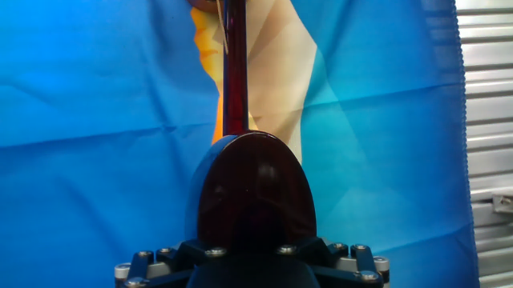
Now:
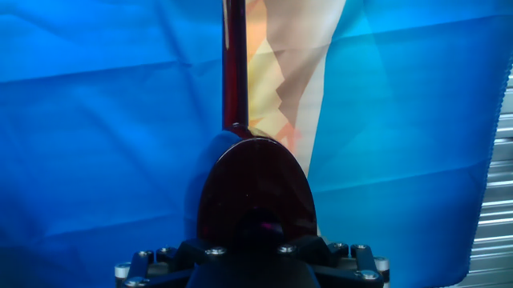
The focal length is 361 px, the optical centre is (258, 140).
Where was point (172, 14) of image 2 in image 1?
[160, 83]
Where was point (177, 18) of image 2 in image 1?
[164, 86]
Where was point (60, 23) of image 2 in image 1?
[53, 91]
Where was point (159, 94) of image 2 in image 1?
[142, 160]
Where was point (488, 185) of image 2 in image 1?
[478, 254]
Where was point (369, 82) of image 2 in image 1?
[343, 146]
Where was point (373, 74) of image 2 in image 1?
[345, 138]
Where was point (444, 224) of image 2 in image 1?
out of view
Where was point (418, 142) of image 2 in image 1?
[399, 206]
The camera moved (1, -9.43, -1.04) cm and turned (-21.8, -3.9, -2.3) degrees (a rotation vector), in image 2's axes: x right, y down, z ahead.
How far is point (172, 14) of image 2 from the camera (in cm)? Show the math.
Match in image 1: (160, 83)
Lens distortion: small
Without the rotation = (160, 83) rotated by (21.8, 3.9, 2.3) degrees = (179, -77)
Disparity in y = -77 - 14 = -91 px
Pixels from centre = -77 - 140 = -217 px
Depth = (focal length × move down - pixels from centre × move ahead) / disparity = (361 × (-9.43) - (-217) × (-1.04)) / (-91) = (-3404.23 - 225.68) / (-91) = -3629.91 / (-91) = 39.9 cm
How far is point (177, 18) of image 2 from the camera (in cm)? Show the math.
Match in image 1: (164, 86)
Lens distortion: small
Without the rotation = (164, 86) rotated by (21.8, 3.9, 2.3) degrees = (184, -73)
Disparity in y = -73 - 18 = -91 px
Pixels from centre = -73 - 140 = -213 px
Depth = (focal length × move down - pixels from centre × move ahead) / disparity = (361 × (-9.43) - (-213) × (-1.04)) / (-91) = (-3404.23 - 221.52) / (-91) = -3625.75 / (-91) = 39.8 cm
